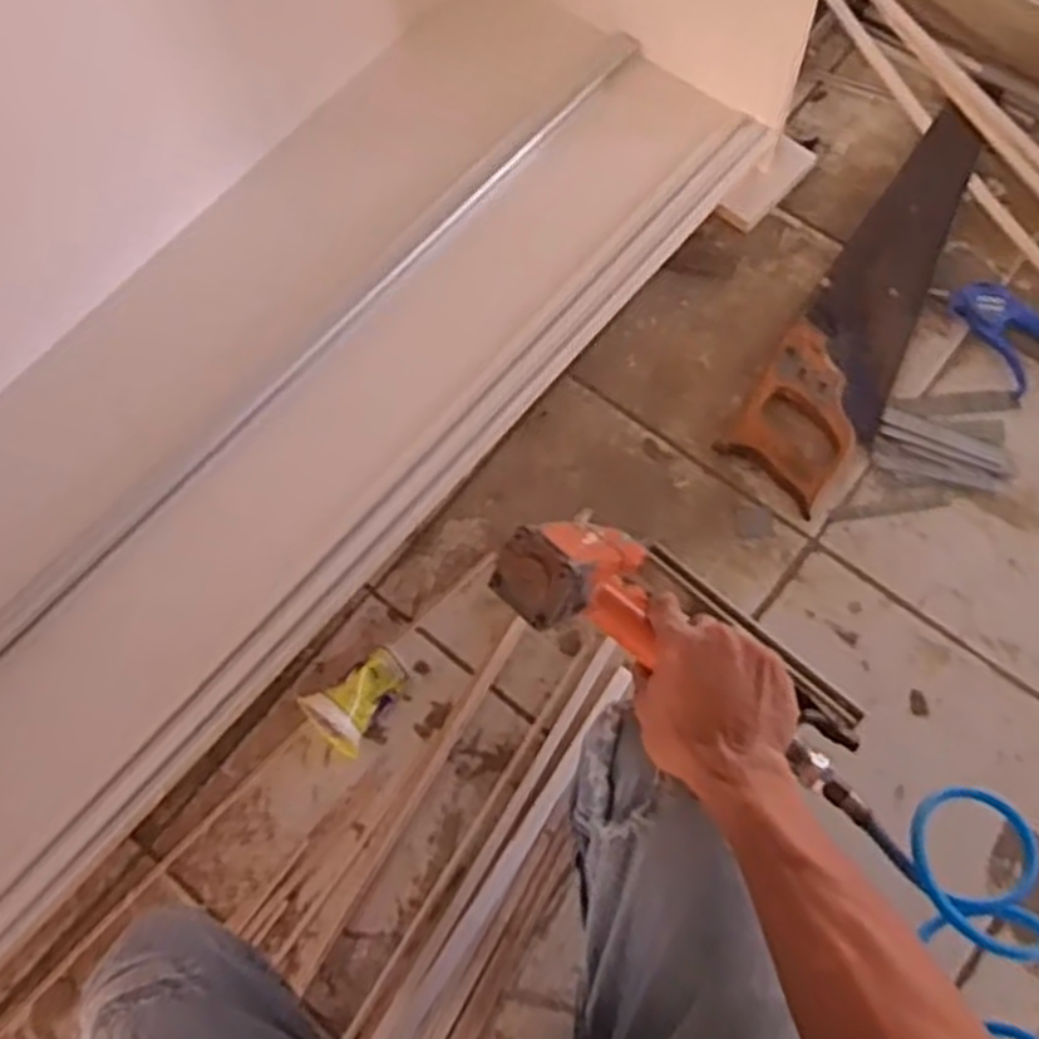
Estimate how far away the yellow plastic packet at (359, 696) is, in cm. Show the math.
Edge pixels: (315, 727), (406, 671)
Physical size ≈ 9.6 cm
Apparent size = √((406 − 315)² + (727 − 671)²) = 107 px
Focal length ≈ 990 px
Depth = focal length × physical size / apparent size = 990 × 9.6 / 107 = 88.8 cm
